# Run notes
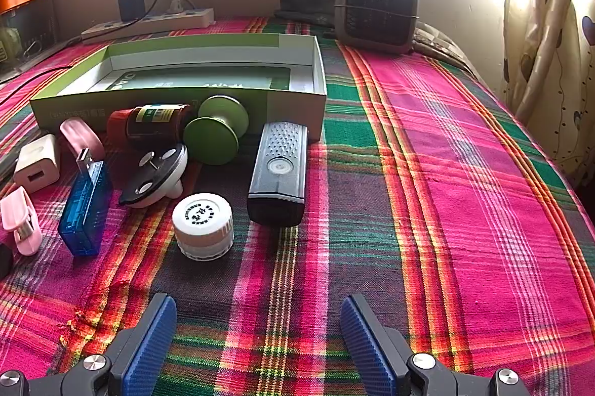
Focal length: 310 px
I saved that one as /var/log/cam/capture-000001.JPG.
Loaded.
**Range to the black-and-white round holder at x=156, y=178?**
The camera is 149 mm from the black-and-white round holder at x=156, y=178.

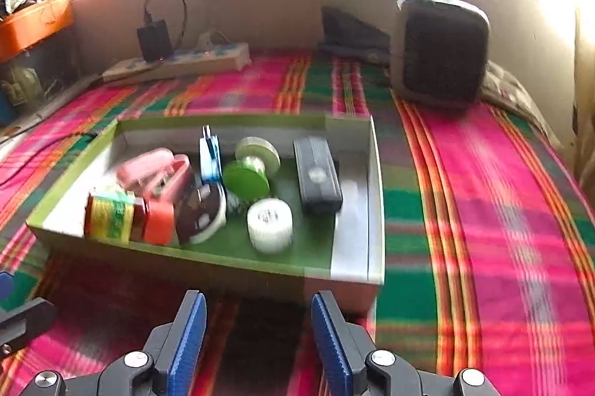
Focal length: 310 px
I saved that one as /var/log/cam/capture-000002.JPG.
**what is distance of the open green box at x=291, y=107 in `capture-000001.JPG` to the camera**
The camera is 189 mm from the open green box at x=291, y=107 in `capture-000001.JPG`.

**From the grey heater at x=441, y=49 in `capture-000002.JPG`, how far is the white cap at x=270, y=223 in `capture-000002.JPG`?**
About 275 mm, straight-line.

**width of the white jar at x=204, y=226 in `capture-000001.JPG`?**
It measures about 26 mm.

